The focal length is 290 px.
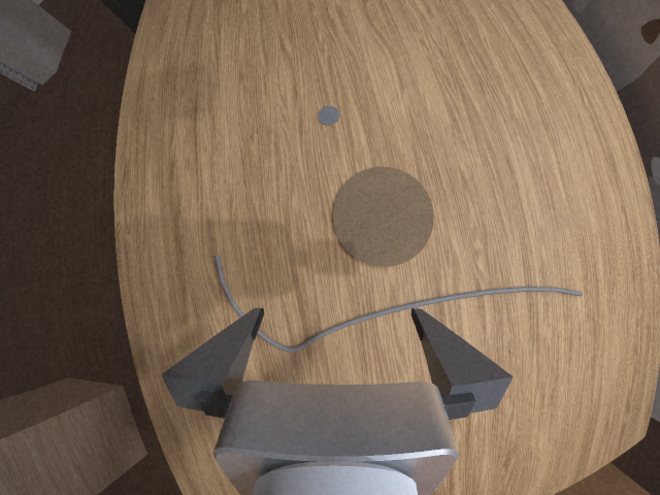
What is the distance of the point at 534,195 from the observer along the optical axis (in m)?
0.28

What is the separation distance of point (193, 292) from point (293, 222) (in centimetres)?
14.3

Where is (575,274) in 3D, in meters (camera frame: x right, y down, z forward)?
(0.297, 0.033, 0.268)

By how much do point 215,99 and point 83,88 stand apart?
1892 millimetres

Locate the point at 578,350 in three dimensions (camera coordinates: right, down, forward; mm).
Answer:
(311, 129, 261)

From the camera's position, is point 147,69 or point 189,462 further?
point 147,69

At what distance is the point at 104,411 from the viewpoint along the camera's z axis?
0.88 metres

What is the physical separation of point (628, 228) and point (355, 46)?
1.478 ft

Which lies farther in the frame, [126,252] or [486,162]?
[126,252]

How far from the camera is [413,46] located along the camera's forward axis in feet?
1.00

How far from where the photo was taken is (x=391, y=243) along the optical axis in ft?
0.95

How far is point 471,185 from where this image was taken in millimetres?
288

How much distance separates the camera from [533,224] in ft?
0.91

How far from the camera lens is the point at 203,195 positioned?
318 mm

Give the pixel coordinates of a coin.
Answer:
(329, 116)

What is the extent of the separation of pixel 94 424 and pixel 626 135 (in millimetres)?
1802

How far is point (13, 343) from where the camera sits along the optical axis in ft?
3.92

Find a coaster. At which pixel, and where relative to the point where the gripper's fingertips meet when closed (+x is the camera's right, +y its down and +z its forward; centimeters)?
[383, 217], offset (4.9, -7.1, 11.1)

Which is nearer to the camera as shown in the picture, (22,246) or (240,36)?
(240,36)
